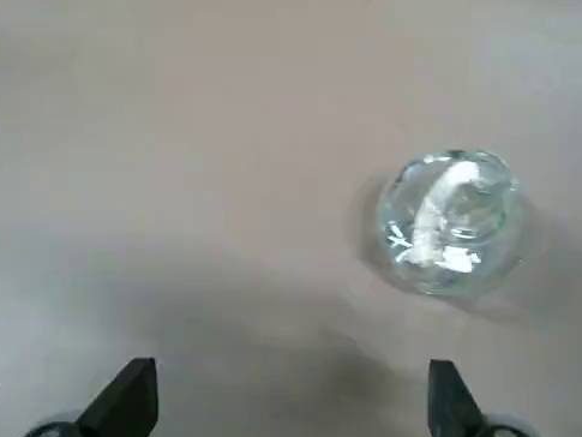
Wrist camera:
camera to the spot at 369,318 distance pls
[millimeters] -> About 263 millimeters.
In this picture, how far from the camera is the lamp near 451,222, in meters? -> About 0.208 meters.
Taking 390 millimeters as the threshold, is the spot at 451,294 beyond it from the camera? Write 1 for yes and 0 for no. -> 0
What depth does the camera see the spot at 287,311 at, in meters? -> About 0.269 meters.
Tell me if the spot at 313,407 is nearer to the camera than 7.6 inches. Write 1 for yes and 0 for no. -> 0
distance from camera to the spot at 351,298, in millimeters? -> About 268 millimeters.
